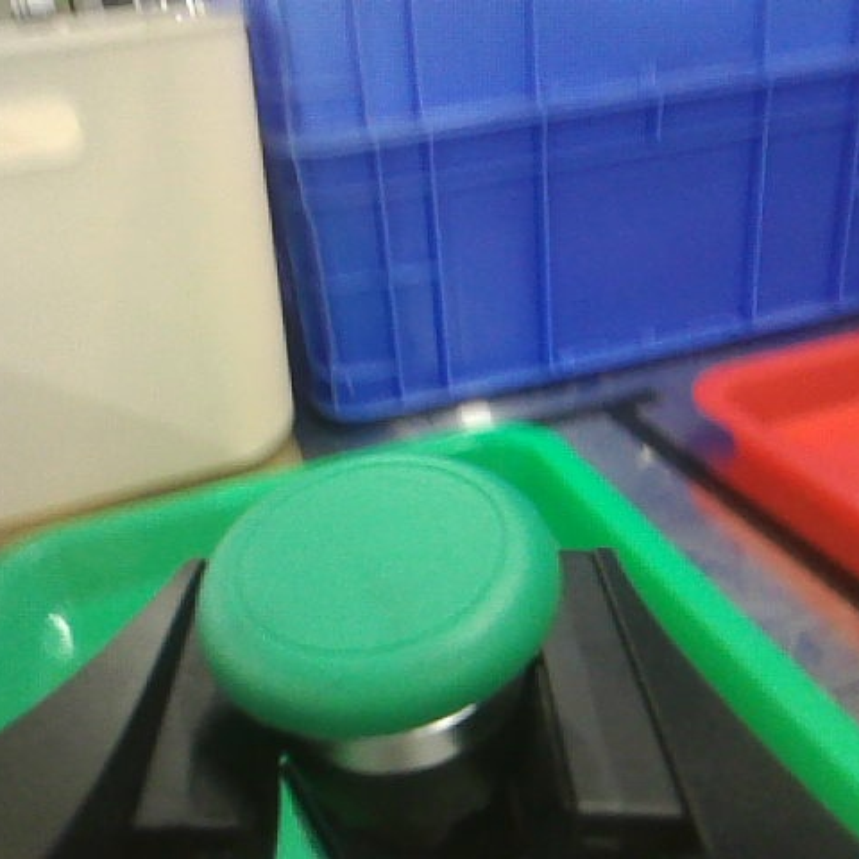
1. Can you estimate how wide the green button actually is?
3.6 cm
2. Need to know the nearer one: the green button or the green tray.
the green button
